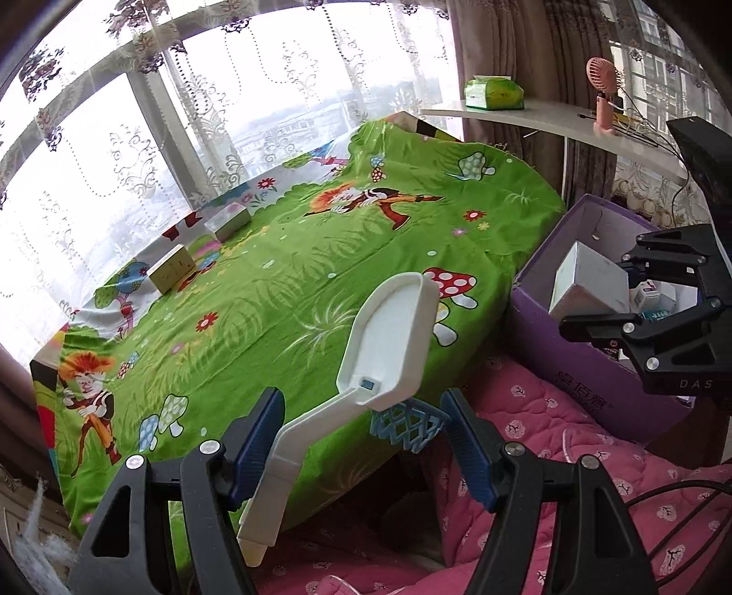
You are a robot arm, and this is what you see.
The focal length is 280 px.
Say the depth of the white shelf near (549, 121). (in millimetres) approx. 384 millimeters
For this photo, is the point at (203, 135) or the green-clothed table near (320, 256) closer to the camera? the green-clothed table near (320, 256)
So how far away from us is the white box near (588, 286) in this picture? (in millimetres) approx. 115 millimeters
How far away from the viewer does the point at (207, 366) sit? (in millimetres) approx. 292 millimeters
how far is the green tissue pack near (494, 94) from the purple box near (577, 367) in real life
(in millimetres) approx. 628 millimeters
